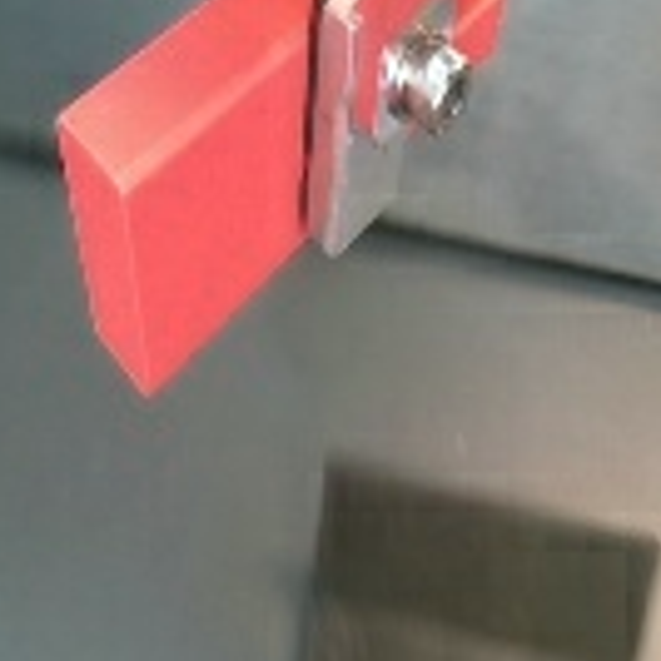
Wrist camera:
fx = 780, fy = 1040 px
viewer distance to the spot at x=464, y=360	36.0 centimeters
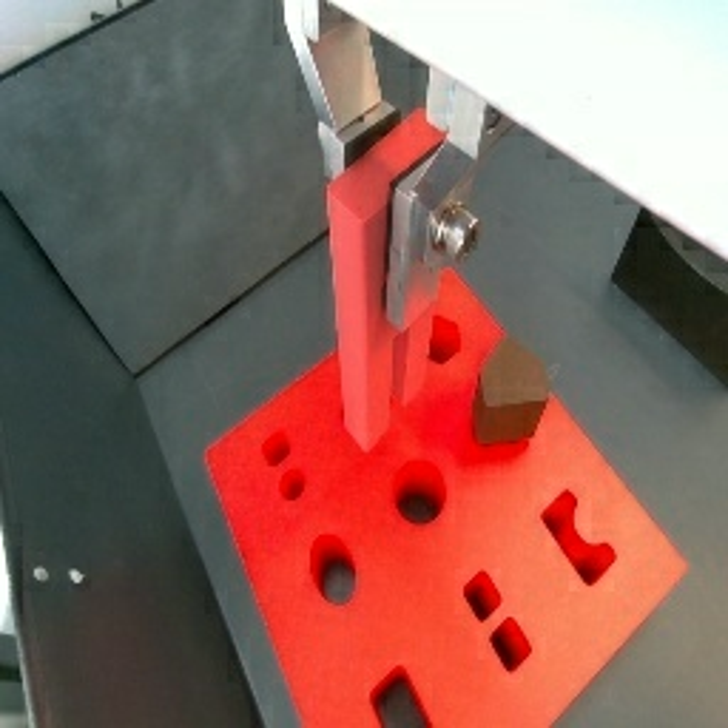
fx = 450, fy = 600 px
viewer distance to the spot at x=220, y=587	33.9 centimeters
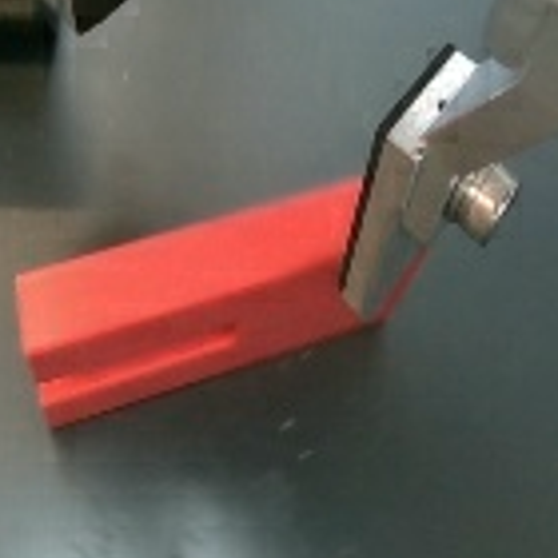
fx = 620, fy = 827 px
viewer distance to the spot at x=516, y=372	19.3 centimeters
